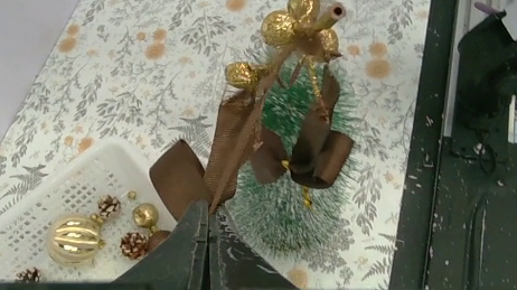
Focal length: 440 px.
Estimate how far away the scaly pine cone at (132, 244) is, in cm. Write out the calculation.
Physical span ≈ 3.8 cm
Edge pixels: (120, 242), (147, 248)
Span in pixels = √((147 − 120)² + (248 − 242)²) = 28 px
Distance from the camera = focal length × physical span / span in pixels = 440 × 3.8 / 28 = 59.7 cm
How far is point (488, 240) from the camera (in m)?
0.56
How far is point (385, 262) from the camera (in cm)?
57.5
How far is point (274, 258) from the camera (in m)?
0.61
